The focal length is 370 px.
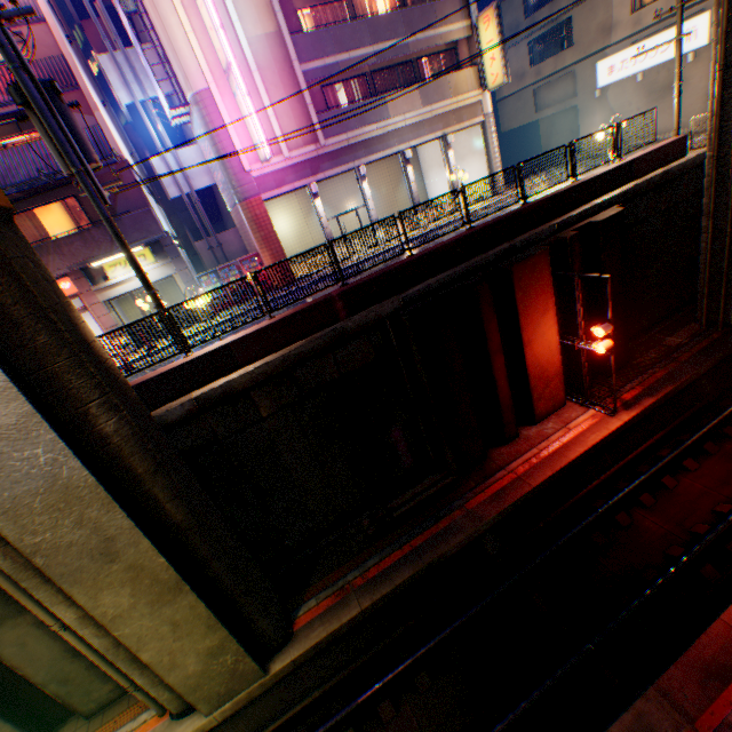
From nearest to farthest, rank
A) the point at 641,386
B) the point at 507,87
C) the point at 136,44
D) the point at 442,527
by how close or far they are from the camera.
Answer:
the point at 442,527 → the point at 641,386 → the point at 136,44 → the point at 507,87

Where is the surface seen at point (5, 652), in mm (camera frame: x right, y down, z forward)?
(-7995, 6348, 8109)

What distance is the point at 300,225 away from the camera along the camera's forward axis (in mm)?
26188

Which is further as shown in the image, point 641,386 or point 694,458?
point 641,386

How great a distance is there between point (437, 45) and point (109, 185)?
18672mm

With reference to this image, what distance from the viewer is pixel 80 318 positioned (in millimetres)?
6676

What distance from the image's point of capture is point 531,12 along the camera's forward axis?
88.1 feet

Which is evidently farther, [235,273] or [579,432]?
[235,273]

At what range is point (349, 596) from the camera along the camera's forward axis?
993 cm

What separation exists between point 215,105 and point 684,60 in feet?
83.4

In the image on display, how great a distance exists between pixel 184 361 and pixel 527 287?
9990mm

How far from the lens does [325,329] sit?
10062 millimetres

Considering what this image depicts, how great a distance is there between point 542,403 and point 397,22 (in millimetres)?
19545

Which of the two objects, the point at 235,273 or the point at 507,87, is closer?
the point at 235,273

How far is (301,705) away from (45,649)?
6107 millimetres

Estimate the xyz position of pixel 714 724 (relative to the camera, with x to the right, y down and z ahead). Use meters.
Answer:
(5.70, 5.87, 5.99)

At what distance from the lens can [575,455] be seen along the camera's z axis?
37.7 ft

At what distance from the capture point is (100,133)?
14930 mm

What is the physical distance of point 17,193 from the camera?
45.4ft

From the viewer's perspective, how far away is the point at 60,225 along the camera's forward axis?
52.7 feet

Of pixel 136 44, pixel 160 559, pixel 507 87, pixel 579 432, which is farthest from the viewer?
pixel 507 87

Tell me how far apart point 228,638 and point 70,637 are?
3.08 metres

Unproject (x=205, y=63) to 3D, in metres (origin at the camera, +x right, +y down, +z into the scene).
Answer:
(-6.77, -12.75, 15.42)
